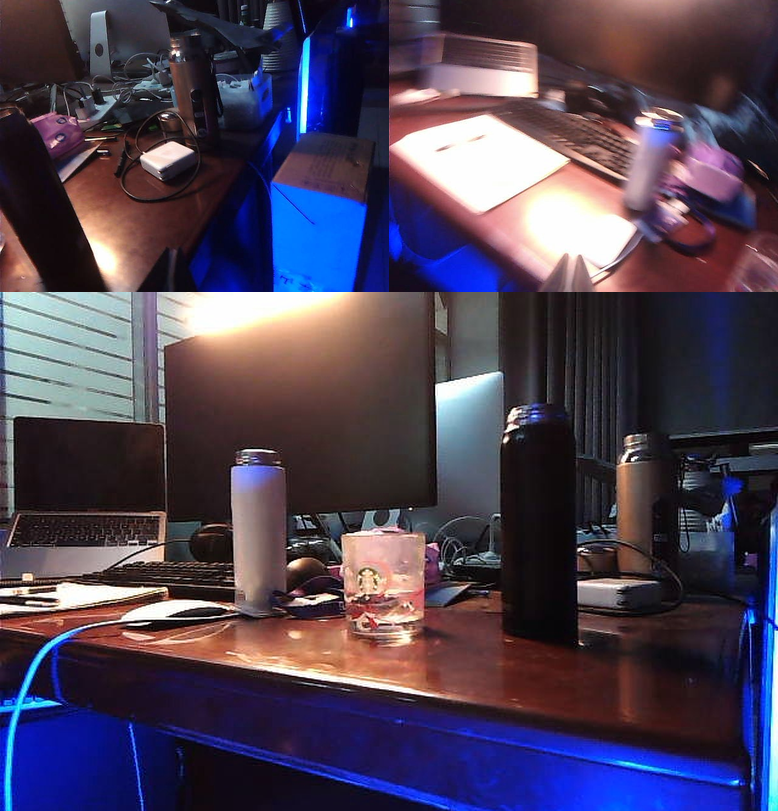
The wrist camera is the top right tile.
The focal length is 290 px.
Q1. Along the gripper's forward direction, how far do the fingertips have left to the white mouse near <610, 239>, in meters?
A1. 0.278 meters.

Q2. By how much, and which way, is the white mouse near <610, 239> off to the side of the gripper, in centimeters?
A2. Right: 2.1 centimeters.

